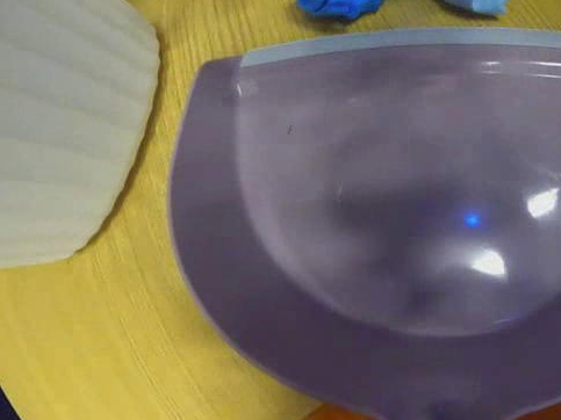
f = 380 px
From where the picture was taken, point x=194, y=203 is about one hundred fifty-four millimetres away.
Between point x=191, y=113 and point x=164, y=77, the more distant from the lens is point x=164, y=77.
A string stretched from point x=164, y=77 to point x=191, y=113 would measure one hundred millimetres.
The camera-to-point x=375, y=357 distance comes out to one hundred twenty-one millimetres.
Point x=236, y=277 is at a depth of one hundred forty-five millimetres.
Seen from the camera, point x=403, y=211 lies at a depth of one hundred forty-four millimetres.
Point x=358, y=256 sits one hundred forty-nine millimetres from the camera.
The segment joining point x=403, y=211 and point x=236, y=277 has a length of seventy-four millimetres.
